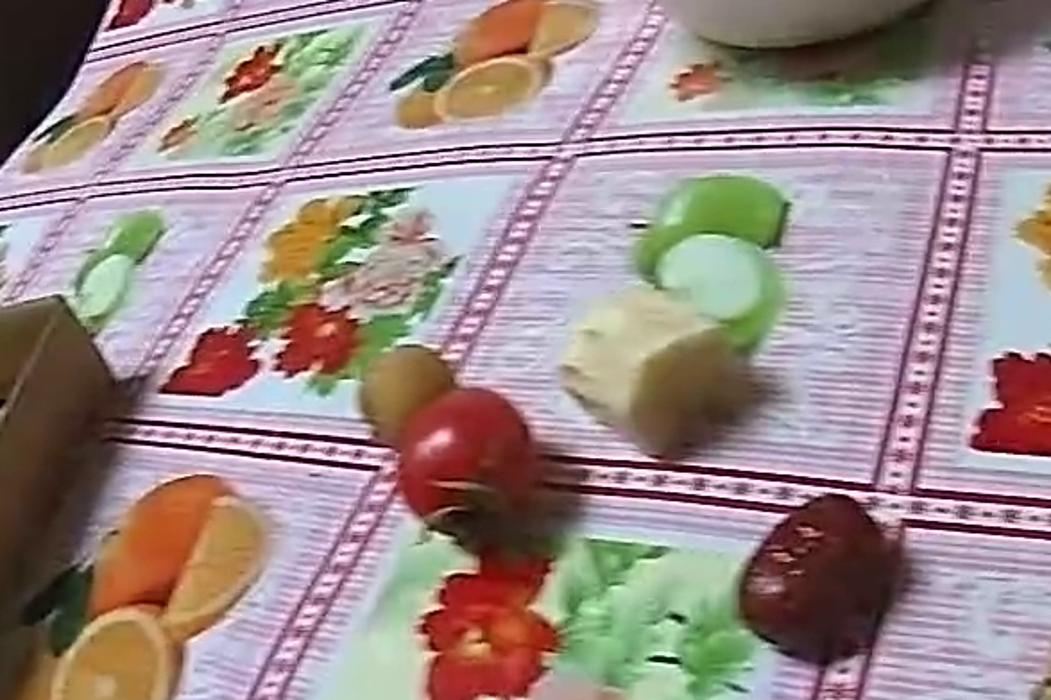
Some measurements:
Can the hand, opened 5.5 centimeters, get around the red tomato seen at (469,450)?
Yep.
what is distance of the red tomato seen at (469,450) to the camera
Roughly 9.0 inches.
